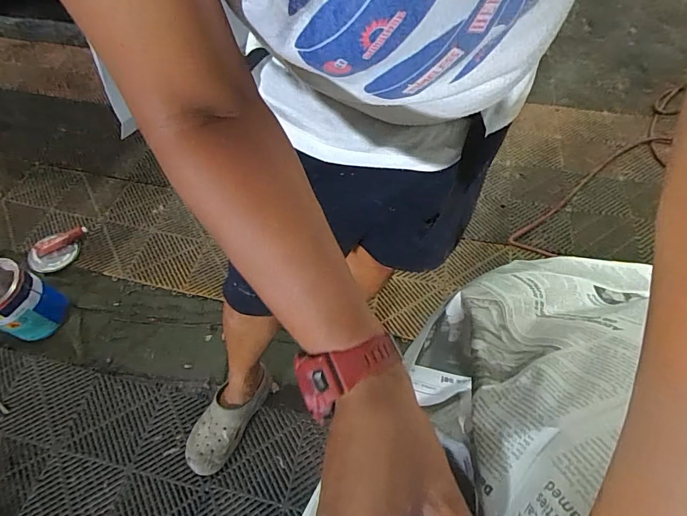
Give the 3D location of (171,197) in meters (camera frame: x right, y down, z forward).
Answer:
(-0.639, -0.226, 1.506)

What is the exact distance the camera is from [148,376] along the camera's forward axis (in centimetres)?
112.6

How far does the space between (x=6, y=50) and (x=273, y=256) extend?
269.6 cm

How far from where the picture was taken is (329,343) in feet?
0.922

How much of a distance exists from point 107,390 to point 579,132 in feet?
6.497

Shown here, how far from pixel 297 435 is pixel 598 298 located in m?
0.759

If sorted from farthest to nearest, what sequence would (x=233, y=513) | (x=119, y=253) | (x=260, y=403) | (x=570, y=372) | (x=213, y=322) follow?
(x=119, y=253), (x=213, y=322), (x=260, y=403), (x=233, y=513), (x=570, y=372)

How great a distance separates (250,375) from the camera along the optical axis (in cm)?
98.7

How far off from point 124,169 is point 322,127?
1454 mm

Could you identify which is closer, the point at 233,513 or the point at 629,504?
the point at 629,504

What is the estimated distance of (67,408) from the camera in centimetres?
106.0

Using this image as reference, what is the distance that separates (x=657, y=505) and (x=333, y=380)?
0.171 meters

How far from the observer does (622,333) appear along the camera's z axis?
356mm

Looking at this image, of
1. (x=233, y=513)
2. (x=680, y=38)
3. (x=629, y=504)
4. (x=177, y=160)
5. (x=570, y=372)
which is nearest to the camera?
(x=629, y=504)

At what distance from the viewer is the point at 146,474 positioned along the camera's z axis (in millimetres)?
981

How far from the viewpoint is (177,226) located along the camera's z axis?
1443 mm

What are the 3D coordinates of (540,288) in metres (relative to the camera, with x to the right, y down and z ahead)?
(0.223, 0.034, 0.482)

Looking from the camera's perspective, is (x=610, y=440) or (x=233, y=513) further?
(x=233, y=513)

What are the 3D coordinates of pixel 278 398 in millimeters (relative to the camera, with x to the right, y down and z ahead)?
(-173, 369, 1084)

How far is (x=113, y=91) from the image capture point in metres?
1.205

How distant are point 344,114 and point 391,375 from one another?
11.53 inches

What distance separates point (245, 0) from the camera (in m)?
0.242

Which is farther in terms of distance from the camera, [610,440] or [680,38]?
[680,38]
